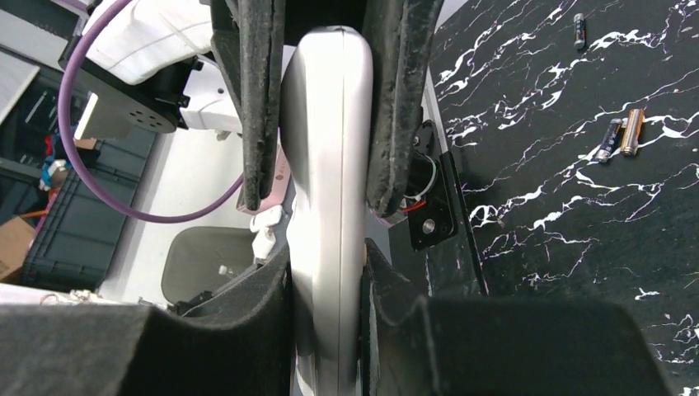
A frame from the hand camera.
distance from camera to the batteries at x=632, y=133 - 0.32 m.
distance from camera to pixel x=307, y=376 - 0.11 m.
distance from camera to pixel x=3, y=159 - 2.10 m.
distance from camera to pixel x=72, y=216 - 1.90 m.
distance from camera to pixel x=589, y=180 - 0.34 m.
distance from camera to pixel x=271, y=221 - 0.86 m.
